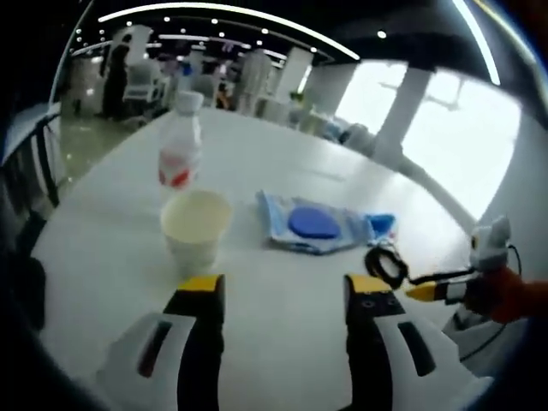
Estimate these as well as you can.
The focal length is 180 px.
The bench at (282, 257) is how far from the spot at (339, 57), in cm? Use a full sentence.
The distance of the spot at (339, 57) from the bench at (282, 257) is about 561.9 centimetres.

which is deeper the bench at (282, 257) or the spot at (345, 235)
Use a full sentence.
Of the bench at (282, 257) and the spot at (345, 235), the one farther from the camera is the spot at (345, 235).

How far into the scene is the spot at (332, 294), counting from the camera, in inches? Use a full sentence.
The range from the camera to the spot at (332, 294) is 8.8 inches.

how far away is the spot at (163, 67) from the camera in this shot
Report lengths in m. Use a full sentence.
From the viewpoint of this photo, the spot at (163, 67) is 2.036 metres away.

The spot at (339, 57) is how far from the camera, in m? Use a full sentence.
The camera sees the spot at (339, 57) at a depth of 3.728 metres.

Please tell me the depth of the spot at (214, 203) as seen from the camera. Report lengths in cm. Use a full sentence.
The spot at (214, 203) lies at roughly 17.8 centimetres from the camera.

